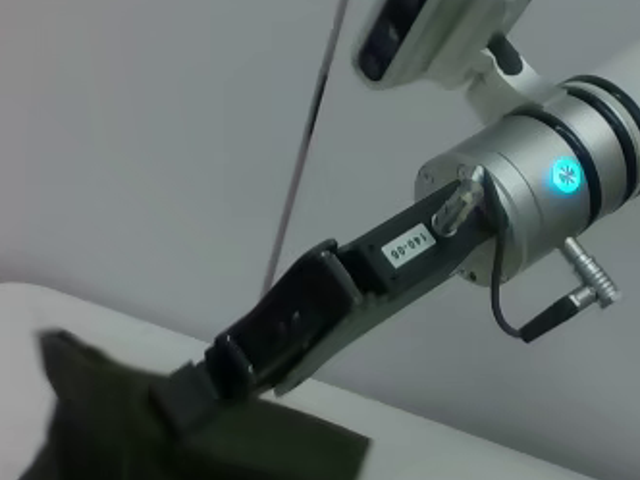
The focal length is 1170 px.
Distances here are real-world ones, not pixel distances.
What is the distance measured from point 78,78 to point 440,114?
0.854 ft

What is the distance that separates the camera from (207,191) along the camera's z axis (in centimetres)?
82.6

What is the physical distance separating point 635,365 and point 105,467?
1.436 feet

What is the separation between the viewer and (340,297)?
41.4 cm

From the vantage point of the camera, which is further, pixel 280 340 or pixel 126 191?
pixel 126 191

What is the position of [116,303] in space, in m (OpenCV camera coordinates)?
(-0.147, 0.046, 0.848)

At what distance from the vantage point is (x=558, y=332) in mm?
780

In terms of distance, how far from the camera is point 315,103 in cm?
80.1

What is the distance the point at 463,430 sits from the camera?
0.80 m

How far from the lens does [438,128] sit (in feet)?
2.57

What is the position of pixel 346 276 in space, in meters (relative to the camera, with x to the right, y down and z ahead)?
(0.009, 0.013, 0.416)

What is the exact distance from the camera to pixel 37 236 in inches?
33.82

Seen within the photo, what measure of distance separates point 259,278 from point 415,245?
404 millimetres

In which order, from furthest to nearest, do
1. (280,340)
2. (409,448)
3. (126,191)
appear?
(126,191)
(409,448)
(280,340)

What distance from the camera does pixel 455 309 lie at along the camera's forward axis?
0.79 m

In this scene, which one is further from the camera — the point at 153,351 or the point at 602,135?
the point at 153,351

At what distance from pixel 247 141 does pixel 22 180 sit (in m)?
0.17
